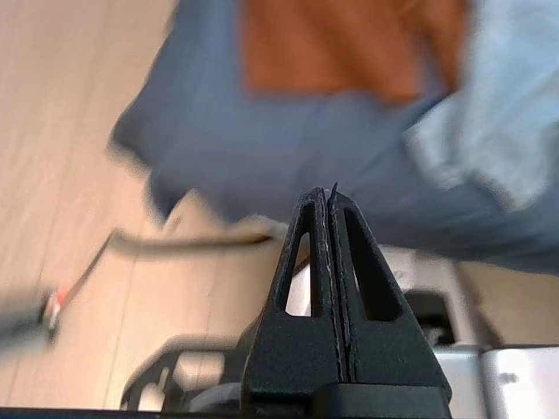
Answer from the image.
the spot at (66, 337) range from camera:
958 mm
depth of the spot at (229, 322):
1030 mm
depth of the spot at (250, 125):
460 mm
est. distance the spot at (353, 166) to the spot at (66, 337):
877 mm
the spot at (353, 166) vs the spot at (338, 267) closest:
The spot at (338, 267)
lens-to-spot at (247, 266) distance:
1056 mm
